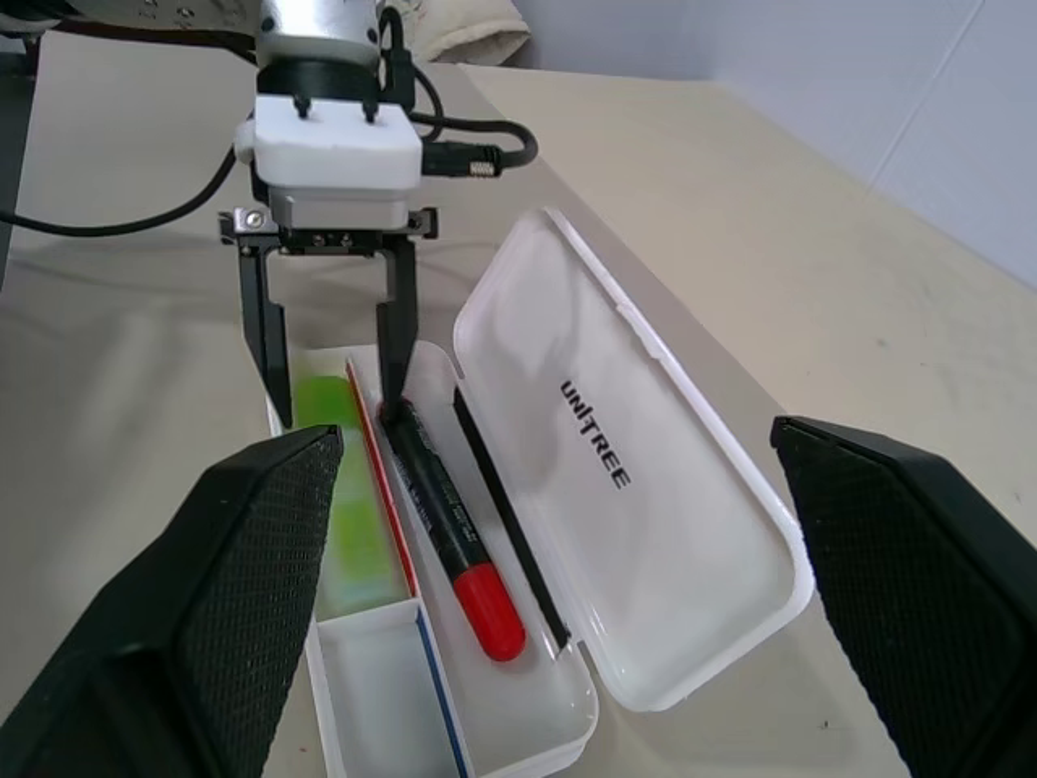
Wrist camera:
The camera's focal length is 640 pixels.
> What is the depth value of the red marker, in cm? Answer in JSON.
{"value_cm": 24}
